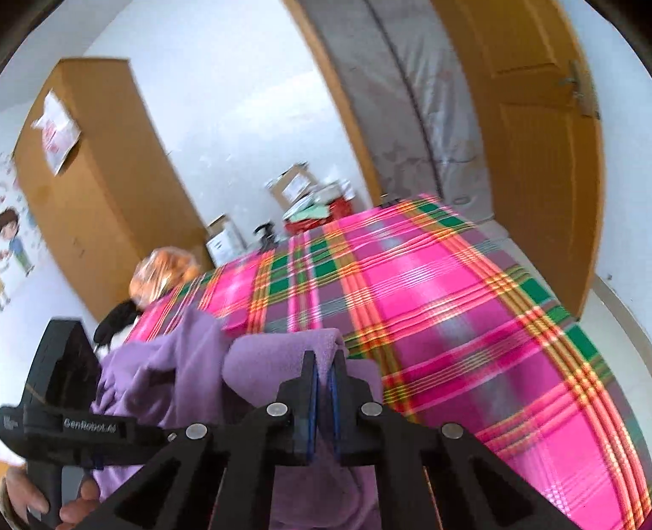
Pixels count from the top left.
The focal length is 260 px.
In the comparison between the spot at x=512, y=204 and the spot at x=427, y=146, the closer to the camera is the spot at x=512, y=204.
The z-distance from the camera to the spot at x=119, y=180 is 85 centimetres.
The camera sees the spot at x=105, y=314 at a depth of 111 centimetres.
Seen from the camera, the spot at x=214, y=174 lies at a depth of 130 centimetres.
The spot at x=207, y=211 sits 141 centimetres from the camera.
